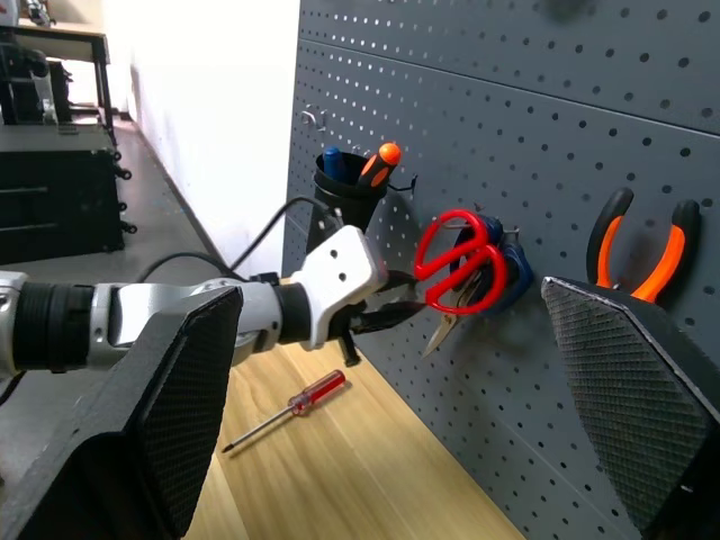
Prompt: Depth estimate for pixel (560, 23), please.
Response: Roughly 33 centimeters.

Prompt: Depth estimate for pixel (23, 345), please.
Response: Roughly 27 centimeters.

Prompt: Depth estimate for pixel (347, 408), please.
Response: Roughly 56 centimeters.

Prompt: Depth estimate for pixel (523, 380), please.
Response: Roughly 42 centimeters.

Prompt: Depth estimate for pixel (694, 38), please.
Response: Roughly 26 centimeters.

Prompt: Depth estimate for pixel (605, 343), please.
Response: Roughly 8 centimeters.

